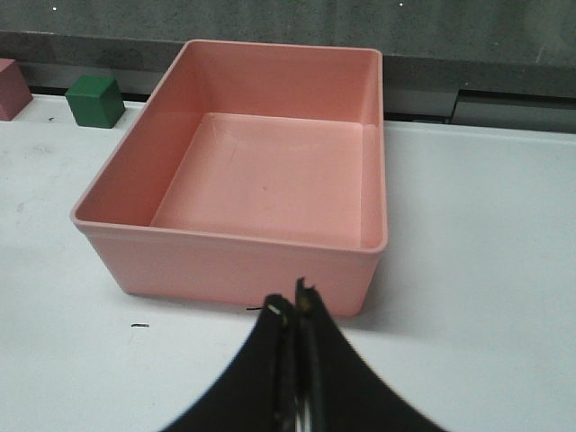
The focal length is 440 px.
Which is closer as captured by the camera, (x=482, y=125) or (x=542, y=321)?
(x=542, y=321)

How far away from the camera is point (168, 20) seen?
611mm

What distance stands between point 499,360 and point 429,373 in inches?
2.34

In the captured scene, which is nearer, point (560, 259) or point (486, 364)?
point (486, 364)

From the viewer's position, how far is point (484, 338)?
0.37 m

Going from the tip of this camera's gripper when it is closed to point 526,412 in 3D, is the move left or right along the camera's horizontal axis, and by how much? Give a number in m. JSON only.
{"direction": "right", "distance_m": 0.176}

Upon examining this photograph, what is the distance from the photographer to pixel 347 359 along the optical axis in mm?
81

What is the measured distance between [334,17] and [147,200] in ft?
1.21

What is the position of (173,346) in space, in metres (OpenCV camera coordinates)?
(-0.093, 0.117, 0.370)

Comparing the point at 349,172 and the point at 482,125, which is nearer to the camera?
the point at 349,172

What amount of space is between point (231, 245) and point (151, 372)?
126 millimetres

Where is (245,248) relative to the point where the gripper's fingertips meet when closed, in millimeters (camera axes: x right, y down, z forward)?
(-33, 0, 211)

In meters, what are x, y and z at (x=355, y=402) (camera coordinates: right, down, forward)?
(0.011, 0.030, 0.068)

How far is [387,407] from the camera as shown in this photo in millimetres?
66

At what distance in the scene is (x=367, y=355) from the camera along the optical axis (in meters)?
0.36

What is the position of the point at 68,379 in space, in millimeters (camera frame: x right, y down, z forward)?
(-169, 136, 350)

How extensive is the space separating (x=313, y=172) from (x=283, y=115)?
11.9 cm

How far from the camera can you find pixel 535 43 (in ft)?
1.83

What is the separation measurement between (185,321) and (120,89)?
391 mm

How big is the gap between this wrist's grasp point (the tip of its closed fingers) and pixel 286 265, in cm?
22.1

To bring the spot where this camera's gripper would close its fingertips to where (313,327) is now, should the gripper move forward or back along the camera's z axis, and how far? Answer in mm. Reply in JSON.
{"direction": "back", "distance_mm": 24}

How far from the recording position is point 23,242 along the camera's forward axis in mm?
453

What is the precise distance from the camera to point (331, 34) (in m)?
0.58

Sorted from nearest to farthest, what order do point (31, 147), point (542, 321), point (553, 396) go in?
point (553, 396)
point (542, 321)
point (31, 147)

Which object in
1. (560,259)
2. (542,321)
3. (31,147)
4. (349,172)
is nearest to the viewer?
(542,321)

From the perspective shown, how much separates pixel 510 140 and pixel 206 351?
454mm

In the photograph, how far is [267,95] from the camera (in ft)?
1.91
